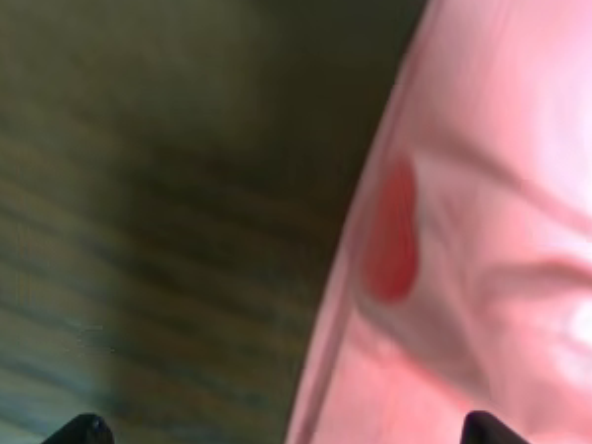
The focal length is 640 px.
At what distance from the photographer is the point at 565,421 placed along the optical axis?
0.550ft

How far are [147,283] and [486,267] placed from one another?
3.42 inches

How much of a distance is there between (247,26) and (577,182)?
0.098 meters

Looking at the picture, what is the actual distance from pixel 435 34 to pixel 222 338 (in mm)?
98

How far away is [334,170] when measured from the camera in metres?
0.165

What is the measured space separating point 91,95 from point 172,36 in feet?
0.083

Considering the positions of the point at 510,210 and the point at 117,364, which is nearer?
the point at 117,364

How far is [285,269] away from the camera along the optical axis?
0.160m

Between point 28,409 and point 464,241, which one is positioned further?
point 464,241

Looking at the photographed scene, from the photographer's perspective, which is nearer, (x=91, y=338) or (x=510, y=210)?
(x=91, y=338)

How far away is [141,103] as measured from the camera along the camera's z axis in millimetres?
158

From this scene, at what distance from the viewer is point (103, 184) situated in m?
0.154

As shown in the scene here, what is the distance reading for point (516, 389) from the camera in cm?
16.6

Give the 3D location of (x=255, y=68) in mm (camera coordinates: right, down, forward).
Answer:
(-11, -39, 164)

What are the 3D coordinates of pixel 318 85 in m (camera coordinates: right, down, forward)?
(0.006, -0.035, 0.167)

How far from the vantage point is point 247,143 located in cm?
16.2

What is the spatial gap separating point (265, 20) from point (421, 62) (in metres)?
0.043

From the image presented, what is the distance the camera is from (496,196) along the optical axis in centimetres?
17.1

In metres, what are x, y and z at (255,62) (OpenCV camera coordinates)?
(-0.011, -0.041, 0.164)

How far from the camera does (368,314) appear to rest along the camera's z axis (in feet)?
0.530
